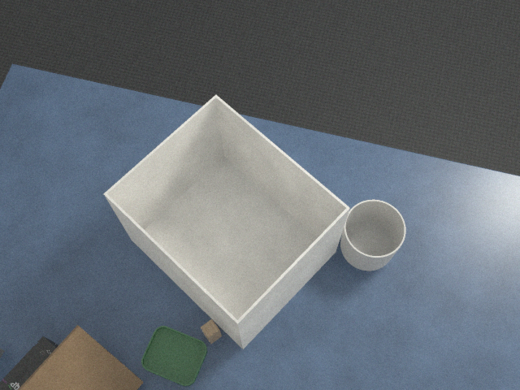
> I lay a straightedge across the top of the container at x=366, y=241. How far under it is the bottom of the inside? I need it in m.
0.076 m.
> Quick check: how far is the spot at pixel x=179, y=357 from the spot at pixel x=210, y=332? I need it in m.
0.074 m.
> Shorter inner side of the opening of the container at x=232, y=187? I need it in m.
0.198 m.
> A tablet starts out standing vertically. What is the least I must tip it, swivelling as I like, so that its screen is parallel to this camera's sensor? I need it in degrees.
68 degrees.
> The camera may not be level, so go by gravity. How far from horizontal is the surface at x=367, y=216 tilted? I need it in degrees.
87 degrees.
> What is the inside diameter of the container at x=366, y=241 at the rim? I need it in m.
0.084 m.
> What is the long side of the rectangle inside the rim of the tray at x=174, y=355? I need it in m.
0.079 m.
